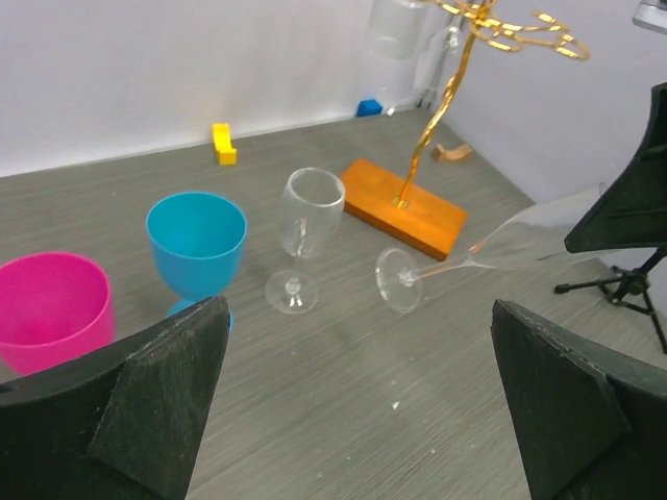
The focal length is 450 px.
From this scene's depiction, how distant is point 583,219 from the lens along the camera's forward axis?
0.31 m

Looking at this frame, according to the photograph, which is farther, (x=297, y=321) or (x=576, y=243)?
(x=297, y=321)

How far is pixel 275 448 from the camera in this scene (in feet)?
1.48

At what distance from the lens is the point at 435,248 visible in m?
0.67

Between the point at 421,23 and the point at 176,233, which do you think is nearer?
the point at 176,233

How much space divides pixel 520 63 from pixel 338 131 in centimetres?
37.0

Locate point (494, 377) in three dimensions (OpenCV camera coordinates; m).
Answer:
(0.206, 0.163, 0.559)

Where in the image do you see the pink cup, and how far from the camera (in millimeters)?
(42, 310), 386 millimeters

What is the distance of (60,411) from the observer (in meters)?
0.07

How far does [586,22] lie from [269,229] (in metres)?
0.62

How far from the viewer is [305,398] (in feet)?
1.61

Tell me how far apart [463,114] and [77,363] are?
38.87 inches

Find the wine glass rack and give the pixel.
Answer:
(404, 206)

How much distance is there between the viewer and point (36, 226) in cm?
57.3

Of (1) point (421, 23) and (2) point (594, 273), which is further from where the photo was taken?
(1) point (421, 23)

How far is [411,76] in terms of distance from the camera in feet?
3.16

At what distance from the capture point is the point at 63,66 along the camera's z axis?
1.905 feet

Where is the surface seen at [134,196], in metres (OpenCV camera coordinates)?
(-0.272, -0.074, 0.641)

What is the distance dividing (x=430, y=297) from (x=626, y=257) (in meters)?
0.41
